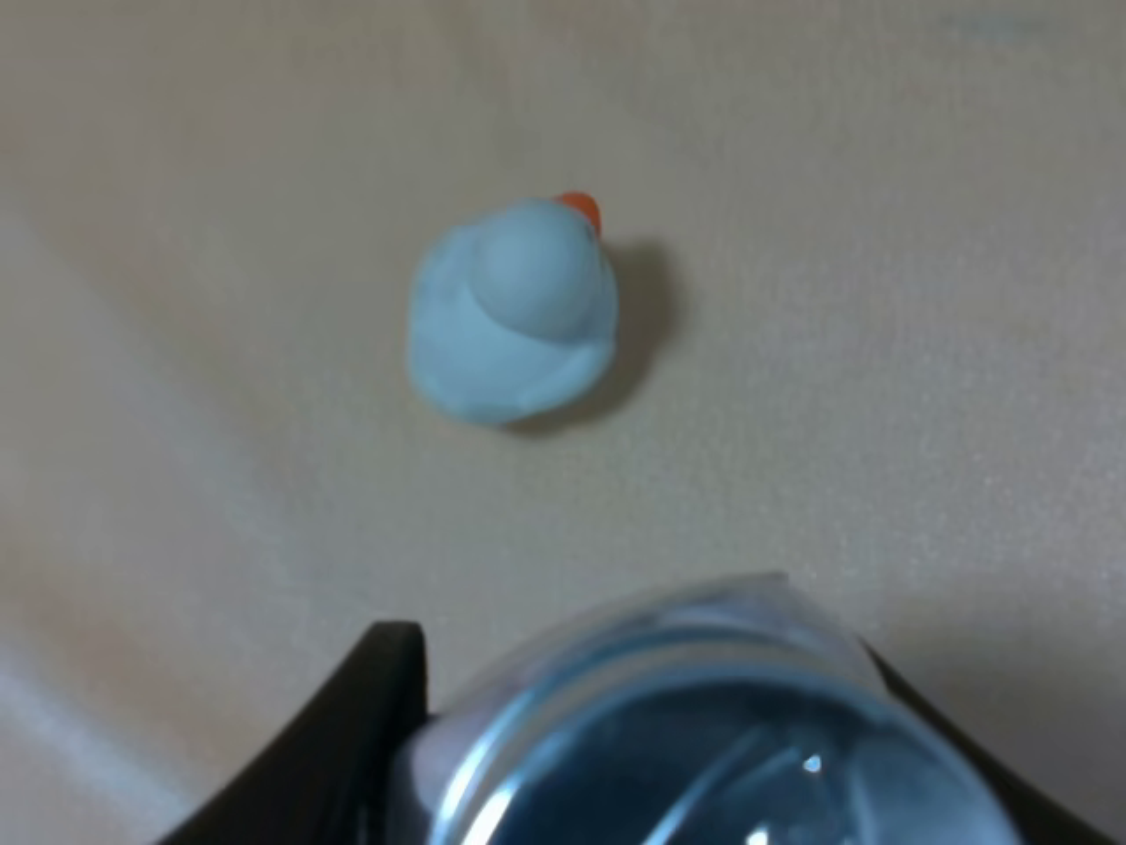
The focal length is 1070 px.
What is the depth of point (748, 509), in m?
0.256
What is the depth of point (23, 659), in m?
0.254
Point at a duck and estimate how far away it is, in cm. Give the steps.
Position in the image: (514, 291)
Opposite edges: (409, 336), (616, 288)
Size in pixels = √((616 − 409)² + (336 − 288)²) = 212 px
Actual size ≈ 4.8 cm
Depth = focal length × actual size / size in pixels = 1070 × 4.8 / 212 = 24.2 cm
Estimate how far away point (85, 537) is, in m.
0.256
